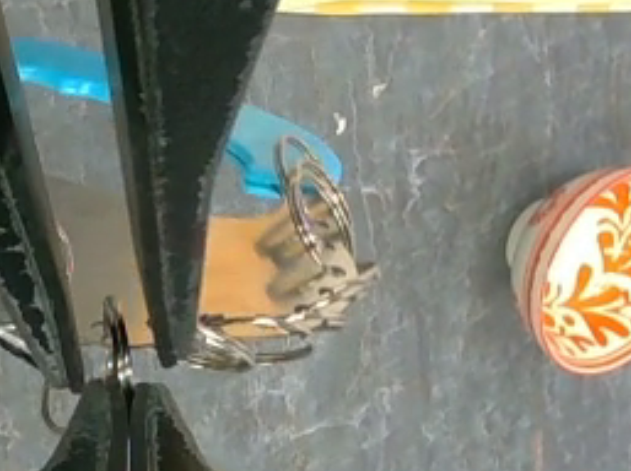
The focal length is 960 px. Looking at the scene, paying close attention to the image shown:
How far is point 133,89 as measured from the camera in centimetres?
9.6

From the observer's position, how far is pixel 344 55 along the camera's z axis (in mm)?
461

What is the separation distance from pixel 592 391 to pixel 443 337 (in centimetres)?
14.7

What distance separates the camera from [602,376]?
2.154 ft

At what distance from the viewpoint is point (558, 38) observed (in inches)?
21.00

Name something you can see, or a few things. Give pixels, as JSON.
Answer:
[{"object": "blue plastic segment", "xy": [72, 72]}]

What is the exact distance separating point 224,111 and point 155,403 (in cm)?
5.1

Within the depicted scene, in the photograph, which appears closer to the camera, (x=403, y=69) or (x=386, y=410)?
(x=403, y=69)

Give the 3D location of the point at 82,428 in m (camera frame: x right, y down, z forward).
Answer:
(-0.030, 0.025, 0.120)

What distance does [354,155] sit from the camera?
48.5cm

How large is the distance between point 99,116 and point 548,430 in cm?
38.3

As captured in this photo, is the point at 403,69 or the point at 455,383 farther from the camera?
the point at 455,383

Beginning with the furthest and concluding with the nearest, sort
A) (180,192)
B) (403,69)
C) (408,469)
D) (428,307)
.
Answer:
(408,469) → (428,307) → (403,69) → (180,192)

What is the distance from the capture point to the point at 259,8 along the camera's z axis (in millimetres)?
88

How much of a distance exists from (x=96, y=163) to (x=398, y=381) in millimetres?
232

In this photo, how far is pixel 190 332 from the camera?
5.18 inches

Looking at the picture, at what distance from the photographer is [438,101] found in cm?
50.2

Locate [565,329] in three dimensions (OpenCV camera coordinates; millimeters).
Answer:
(136, 53, 564)
